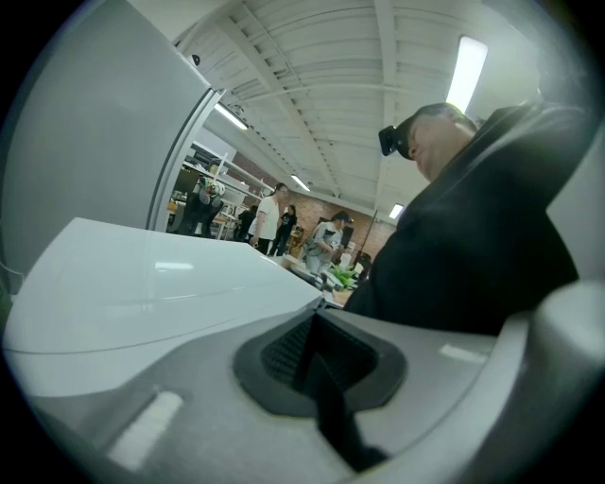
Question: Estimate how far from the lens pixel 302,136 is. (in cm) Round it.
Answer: 219 cm

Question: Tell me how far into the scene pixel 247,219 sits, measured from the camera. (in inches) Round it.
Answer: 91 in

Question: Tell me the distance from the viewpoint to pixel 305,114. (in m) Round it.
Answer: 1.84 m

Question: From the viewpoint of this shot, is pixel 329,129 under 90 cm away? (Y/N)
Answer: N

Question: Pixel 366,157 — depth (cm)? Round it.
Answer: 235 cm

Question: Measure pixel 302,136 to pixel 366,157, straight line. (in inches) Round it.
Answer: 49 in

